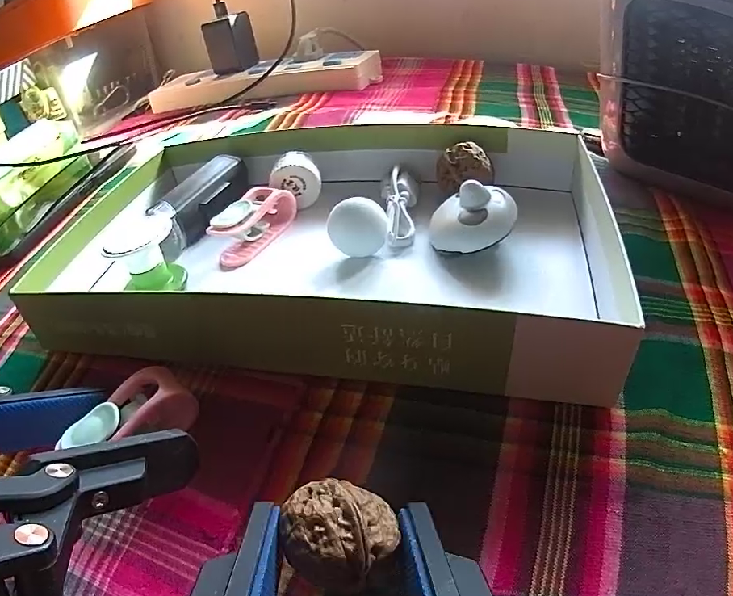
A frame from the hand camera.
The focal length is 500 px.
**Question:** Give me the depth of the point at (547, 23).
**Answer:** 47.5 cm.

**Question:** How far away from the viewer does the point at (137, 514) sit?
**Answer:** 13.2 cm.

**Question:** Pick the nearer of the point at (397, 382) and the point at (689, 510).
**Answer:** The point at (689, 510).

